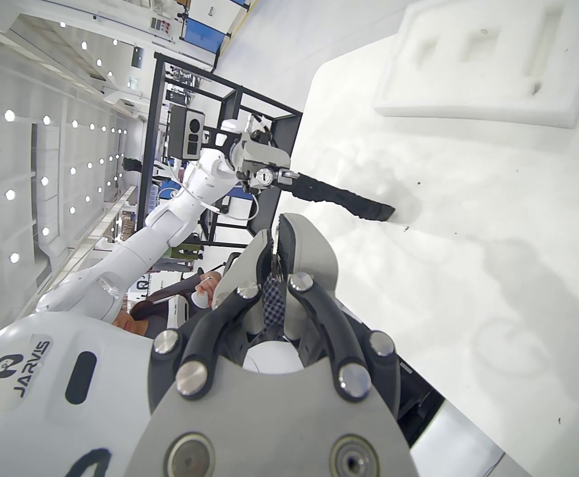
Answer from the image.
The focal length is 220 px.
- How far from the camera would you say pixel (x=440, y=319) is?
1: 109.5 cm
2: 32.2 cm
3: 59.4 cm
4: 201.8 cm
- 2
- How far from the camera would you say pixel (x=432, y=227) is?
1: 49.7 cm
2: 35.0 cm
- 2
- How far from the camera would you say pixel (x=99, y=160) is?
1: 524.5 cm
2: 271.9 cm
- 1
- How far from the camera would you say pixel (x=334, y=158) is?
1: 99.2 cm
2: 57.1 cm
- 2
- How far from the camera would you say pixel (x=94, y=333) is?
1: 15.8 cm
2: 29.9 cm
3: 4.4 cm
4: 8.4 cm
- 2
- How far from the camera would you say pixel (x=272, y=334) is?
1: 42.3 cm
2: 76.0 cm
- 2
